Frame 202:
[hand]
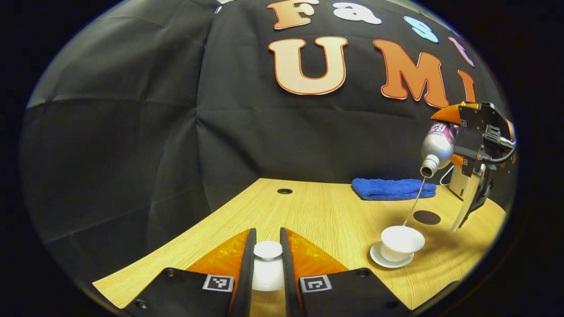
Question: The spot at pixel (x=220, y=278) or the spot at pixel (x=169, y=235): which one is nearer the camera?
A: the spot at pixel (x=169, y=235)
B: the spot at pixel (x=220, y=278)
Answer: B

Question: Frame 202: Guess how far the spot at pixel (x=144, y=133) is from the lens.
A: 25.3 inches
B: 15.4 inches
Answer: B

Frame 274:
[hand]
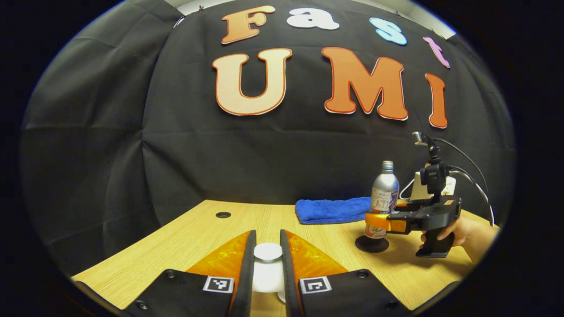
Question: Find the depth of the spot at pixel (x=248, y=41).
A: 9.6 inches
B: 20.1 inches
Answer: B

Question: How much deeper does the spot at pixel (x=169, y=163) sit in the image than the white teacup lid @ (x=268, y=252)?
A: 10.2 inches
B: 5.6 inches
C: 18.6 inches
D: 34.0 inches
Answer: C

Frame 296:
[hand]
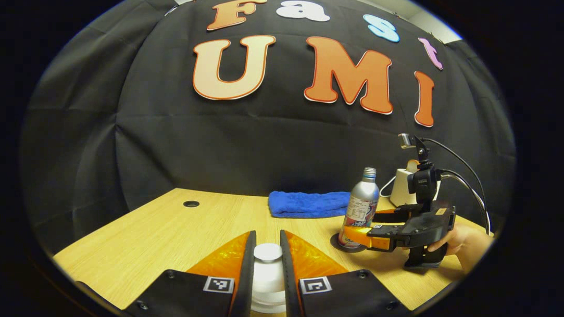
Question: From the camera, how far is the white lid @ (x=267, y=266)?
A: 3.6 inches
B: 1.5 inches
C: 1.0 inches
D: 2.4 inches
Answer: A

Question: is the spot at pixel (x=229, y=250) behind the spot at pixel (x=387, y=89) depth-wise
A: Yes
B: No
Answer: B

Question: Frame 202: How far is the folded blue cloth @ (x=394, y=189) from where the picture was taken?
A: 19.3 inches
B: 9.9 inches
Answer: A

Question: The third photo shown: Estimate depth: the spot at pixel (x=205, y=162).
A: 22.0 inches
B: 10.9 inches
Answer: A

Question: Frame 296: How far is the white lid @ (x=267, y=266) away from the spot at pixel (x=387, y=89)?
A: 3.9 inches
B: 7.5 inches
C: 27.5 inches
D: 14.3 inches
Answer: C

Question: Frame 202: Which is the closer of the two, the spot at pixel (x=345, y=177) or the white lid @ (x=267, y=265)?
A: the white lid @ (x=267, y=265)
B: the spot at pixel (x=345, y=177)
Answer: A

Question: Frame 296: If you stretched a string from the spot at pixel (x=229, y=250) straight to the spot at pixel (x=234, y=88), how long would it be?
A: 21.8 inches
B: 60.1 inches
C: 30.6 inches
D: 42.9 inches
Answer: A

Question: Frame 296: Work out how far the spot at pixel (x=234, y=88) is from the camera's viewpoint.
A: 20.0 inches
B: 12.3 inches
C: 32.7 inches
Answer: A

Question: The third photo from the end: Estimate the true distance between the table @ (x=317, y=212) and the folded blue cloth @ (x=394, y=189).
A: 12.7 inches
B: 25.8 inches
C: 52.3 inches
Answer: A

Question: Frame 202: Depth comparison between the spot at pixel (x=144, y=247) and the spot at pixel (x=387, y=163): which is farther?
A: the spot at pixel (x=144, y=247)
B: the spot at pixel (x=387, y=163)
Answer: B

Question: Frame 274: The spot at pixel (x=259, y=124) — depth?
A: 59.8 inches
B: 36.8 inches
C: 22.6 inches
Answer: C

